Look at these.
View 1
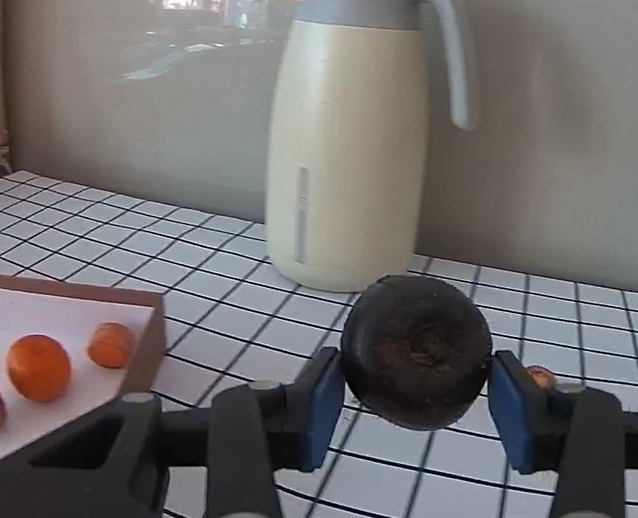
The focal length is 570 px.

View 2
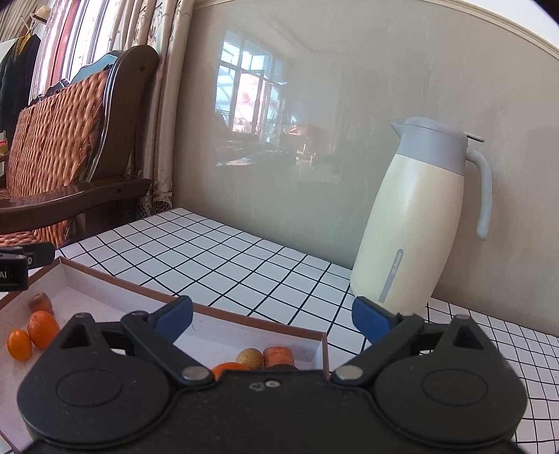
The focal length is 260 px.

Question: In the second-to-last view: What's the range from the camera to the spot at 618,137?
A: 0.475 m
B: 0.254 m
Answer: A

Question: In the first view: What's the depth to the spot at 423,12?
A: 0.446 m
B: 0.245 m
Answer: A

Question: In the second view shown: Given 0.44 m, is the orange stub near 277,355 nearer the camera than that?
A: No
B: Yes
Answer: B

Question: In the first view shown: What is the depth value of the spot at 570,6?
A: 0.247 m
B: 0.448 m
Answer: B

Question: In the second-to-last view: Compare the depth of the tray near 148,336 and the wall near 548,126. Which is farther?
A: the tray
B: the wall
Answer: B

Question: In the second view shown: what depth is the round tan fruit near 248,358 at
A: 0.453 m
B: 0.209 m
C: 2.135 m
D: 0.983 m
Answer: B

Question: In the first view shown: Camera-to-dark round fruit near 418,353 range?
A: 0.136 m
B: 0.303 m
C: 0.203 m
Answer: A

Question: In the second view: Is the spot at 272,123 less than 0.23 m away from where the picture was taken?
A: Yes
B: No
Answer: B

